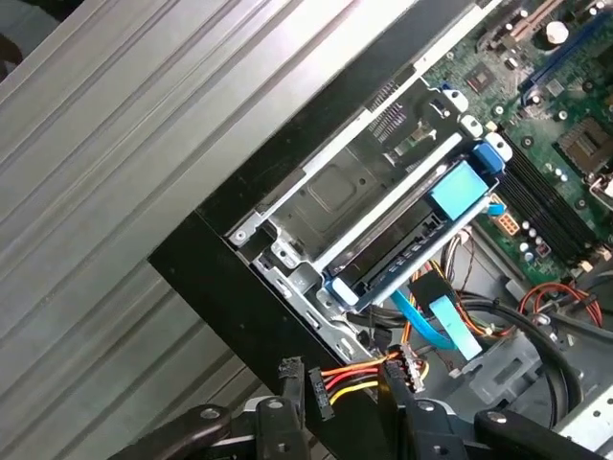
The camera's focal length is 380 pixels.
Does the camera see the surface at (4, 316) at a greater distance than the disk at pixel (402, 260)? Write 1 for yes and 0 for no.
1
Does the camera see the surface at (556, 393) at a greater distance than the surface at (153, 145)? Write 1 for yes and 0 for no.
0
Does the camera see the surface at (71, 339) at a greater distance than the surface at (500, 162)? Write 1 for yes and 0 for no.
1
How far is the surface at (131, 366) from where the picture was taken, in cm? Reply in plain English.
The surface at (131, 366) sits about 36.3 centimetres away.
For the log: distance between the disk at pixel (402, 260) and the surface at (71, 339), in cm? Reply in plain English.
I'd say 33.0 centimetres.
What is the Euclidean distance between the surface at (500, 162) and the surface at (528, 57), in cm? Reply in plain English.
About 21.3 centimetres apart.
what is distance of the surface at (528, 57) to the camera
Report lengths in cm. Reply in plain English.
Around 33.7 centimetres.
